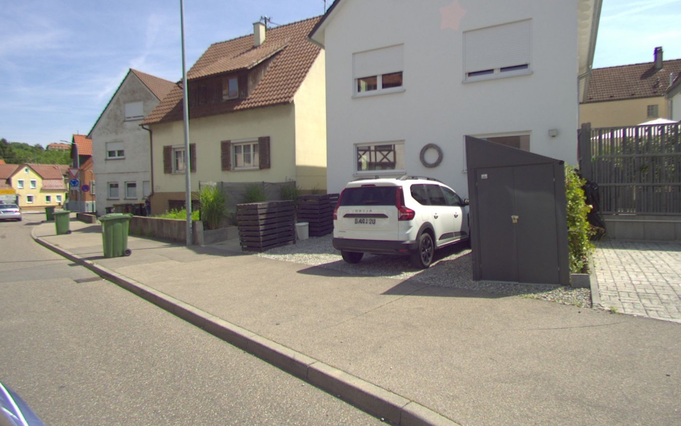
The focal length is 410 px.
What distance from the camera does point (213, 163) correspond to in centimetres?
1912

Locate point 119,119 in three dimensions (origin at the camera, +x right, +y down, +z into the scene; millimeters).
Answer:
(-16812, -6947, 31215)

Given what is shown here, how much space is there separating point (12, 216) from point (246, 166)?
26483 millimetres

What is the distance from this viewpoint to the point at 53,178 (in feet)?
241

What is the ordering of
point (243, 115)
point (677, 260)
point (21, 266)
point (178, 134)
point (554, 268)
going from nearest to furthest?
point (554, 268)
point (677, 260)
point (21, 266)
point (243, 115)
point (178, 134)

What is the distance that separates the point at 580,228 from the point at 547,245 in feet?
1.79

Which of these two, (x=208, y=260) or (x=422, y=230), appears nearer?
(x=422, y=230)

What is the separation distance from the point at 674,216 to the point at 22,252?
1757cm

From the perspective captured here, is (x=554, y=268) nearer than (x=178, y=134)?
Yes

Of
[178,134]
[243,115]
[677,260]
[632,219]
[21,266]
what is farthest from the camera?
[178,134]

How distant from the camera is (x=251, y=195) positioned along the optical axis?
14186 millimetres

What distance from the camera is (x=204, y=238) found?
12.2m

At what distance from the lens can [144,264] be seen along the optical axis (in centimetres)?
914

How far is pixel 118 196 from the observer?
31704 mm

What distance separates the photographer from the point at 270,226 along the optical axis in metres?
10.3

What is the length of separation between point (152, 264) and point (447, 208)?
6.46 meters

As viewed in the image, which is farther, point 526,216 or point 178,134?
point 178,134

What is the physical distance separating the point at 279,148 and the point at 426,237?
435 inches

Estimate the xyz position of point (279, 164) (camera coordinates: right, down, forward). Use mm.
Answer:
(-2557, -1967, 17198)

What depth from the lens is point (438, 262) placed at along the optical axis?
26.3ft

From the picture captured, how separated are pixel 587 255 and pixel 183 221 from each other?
11093 millimetres

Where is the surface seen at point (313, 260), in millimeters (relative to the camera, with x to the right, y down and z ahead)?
(-588, 973, 8864)

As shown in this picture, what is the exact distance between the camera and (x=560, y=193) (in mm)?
5417
